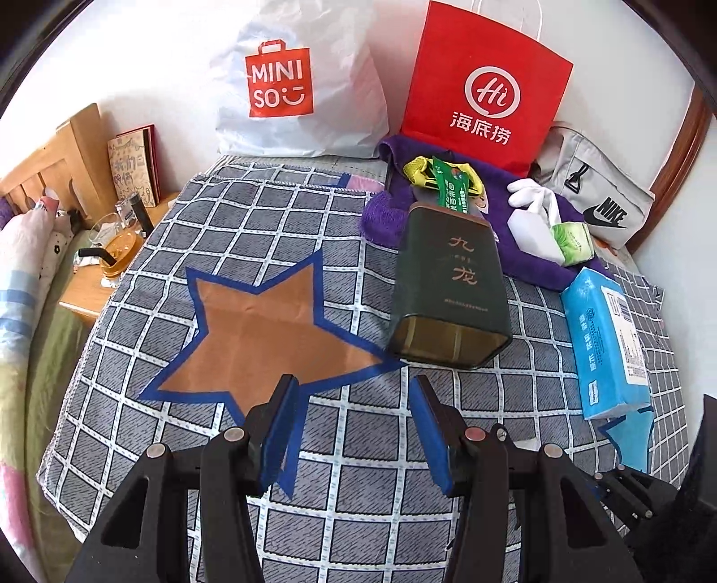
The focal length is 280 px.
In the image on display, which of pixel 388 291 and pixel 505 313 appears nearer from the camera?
pixel 505 313

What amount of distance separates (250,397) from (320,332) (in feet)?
0.235

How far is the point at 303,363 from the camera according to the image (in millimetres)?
195

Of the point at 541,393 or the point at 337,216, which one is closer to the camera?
the point at 541,393

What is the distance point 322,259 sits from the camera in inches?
9.85

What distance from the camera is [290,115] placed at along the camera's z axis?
26.3 cm

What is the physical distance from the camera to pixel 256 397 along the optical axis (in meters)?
0.177

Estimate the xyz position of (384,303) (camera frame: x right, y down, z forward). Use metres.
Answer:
(0.026, -0.007, 0.232)

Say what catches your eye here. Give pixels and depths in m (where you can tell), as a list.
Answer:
- red paper bag (488,85)
- blue tissue pack (604,340)
- grey pouch (601,202)
- dark green tin (448,287): 0.171 m
- purple cloth (529,260): 0.246 m
- white plastic bag (295,85): 0.228 m

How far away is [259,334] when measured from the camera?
201 millimetres

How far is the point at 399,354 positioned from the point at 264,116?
318 millimetres

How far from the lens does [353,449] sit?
0.167 metres

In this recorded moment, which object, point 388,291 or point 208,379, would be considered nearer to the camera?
point 208,379

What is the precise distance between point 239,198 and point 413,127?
27.6 cm

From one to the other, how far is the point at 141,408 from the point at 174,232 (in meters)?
0.187

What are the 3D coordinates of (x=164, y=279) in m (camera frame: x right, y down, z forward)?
(-0.175, -0.030, 0.209)

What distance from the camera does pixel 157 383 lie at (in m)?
0.165

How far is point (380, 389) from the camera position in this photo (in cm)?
19.3
